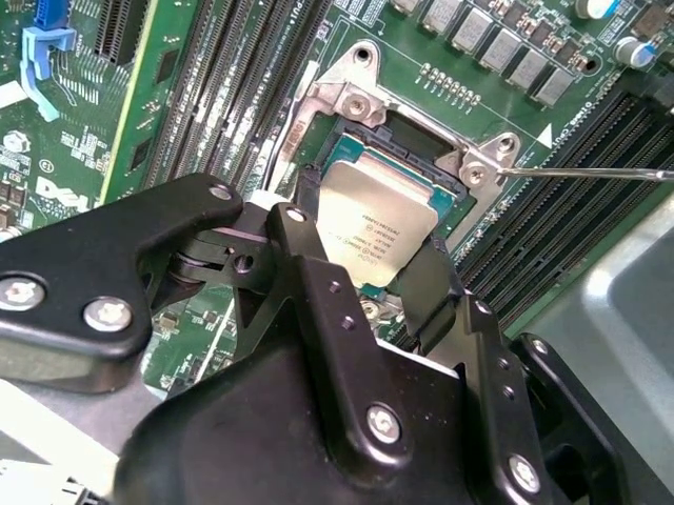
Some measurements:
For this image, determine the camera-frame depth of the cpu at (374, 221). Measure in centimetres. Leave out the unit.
15
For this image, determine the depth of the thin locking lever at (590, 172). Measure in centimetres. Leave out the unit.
11
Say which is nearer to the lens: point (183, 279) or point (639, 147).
point (183, 279)
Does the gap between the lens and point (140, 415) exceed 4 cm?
yep
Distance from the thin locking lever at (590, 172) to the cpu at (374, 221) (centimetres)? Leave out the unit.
7
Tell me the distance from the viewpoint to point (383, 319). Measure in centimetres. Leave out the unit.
18
